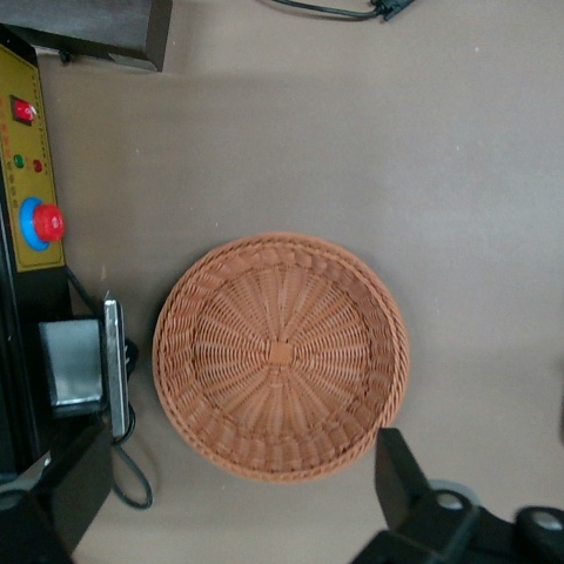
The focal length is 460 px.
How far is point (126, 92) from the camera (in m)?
0.541
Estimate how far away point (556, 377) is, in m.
0.569
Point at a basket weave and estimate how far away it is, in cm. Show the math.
Pixel: (282, 347)
Opposite edges: (201, 451), (359, 261)
Apparent size = sqrt((359 - 201)^2 + (451 - 261)^2) = 247 px
True size ≈ 28.9 cm
Depth = focal length * true size / apparent size = 460 * 28.9 / 247 = 53.8 cm
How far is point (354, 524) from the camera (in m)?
0.601
